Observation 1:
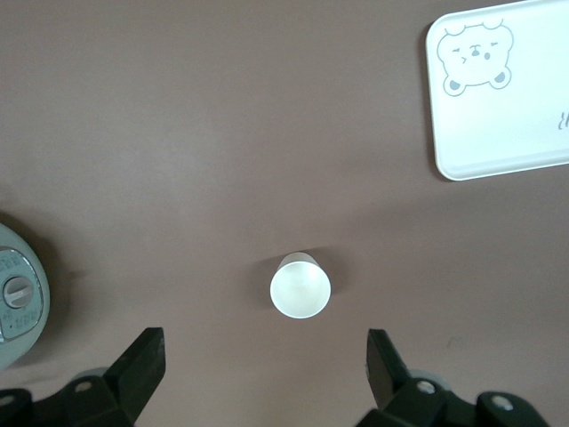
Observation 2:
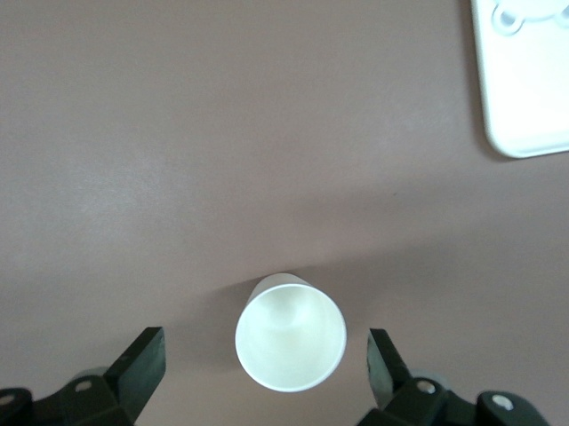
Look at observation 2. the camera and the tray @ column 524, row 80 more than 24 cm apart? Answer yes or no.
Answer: Yes
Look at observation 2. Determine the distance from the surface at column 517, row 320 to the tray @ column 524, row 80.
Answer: Approx. 23.8 cm
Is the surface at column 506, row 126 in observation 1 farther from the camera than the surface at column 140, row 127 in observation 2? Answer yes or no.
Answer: Yes
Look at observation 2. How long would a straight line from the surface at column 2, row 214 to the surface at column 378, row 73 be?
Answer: Approx. 35.5 cm
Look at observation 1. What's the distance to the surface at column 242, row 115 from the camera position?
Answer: Approx. 48.4 cm
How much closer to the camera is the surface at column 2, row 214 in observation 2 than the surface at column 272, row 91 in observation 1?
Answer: 18.4 cm
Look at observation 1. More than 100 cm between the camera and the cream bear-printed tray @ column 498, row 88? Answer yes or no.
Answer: No
